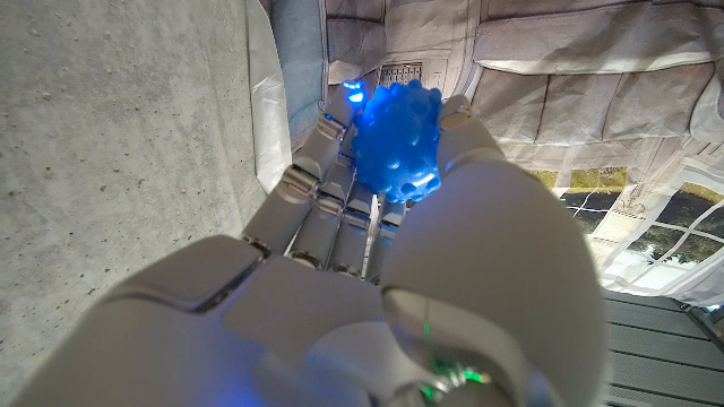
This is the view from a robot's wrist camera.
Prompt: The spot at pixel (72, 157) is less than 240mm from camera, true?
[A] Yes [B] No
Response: B

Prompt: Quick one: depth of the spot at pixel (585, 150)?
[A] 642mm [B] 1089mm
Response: A

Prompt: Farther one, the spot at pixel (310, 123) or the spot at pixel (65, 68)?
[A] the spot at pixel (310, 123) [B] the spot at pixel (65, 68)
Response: A

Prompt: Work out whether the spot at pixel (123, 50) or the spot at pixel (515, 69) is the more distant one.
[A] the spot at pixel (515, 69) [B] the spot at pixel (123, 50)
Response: A

